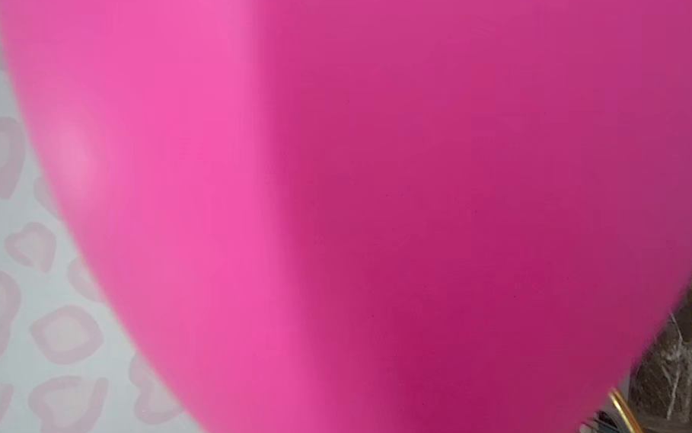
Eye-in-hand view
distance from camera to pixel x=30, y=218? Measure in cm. About 50.5 centimeters.
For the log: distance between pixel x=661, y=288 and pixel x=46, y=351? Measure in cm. Approximately 54.6 centimeters.
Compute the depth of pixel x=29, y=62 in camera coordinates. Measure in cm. It's about 5.8 centimeters away.
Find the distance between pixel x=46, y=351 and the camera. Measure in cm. 49.3 centimeters, roughly.
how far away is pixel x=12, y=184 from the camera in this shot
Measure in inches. About 19.9 inches from the camera.
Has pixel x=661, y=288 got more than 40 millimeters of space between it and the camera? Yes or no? Yes
